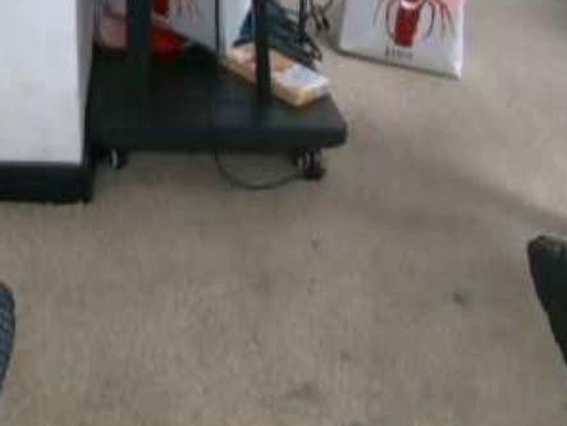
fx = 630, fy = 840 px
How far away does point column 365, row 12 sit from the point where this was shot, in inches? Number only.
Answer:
57.6
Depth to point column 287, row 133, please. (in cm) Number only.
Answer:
99.6
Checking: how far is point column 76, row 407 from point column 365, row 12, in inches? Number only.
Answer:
41.5
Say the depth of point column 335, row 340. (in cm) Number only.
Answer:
76.7
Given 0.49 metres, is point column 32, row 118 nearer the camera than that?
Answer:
no
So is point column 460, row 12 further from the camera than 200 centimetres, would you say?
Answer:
no
